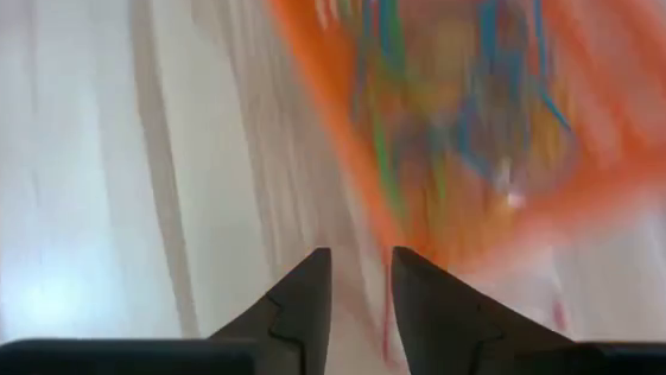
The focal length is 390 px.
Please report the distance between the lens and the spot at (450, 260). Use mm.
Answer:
177 mm
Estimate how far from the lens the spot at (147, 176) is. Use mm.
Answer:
209 mm
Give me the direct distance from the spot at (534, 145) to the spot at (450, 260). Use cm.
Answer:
6.5 cm
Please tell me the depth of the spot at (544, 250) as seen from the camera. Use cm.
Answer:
17.3 cm
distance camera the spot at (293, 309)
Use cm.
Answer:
6.8 cm
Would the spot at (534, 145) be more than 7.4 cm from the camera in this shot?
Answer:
yes
